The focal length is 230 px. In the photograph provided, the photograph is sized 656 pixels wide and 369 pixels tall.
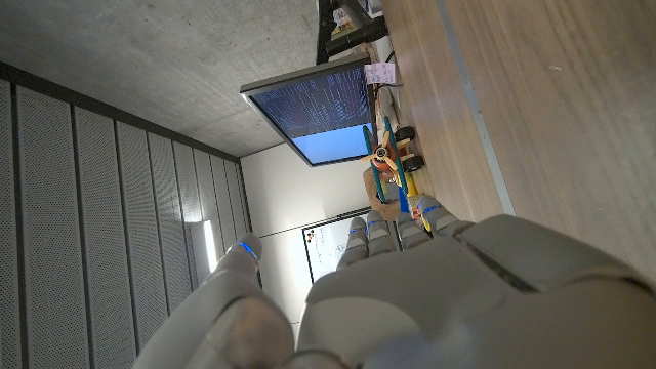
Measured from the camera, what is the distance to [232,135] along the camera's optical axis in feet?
6.898

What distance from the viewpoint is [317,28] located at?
122.4 centimetres

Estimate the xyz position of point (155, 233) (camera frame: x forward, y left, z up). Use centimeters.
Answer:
(146.3, 112.0, -22.1)

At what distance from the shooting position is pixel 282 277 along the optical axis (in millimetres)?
2360

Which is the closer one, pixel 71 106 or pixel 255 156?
pixel 71 106

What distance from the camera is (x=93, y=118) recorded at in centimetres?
129.2

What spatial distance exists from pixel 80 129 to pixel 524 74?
5.983 ft

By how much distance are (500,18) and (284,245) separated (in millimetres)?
2381

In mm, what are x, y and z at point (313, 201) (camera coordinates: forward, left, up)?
(2368, 166, -53)

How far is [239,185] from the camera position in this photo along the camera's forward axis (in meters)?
2.480

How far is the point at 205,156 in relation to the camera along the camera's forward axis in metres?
2.100

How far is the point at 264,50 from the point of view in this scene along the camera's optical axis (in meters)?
1.281

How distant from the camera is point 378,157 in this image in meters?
0.693

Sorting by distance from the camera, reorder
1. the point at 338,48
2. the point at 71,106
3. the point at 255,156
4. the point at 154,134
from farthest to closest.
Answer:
the point at 255,156 → the point at 154,134 → the point at 71,106 → the point at 338,48

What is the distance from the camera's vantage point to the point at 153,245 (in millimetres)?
1430

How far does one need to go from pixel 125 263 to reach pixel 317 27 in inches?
62.37

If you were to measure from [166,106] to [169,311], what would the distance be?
1.224m

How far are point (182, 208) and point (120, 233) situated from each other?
460 millimetres

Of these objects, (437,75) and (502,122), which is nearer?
(502,122)

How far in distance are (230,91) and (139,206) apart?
0.880 metres

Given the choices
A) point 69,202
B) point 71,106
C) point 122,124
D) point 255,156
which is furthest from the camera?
point 255,156

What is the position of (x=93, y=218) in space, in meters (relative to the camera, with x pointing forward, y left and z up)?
(1.167, 1.209, -0.109)
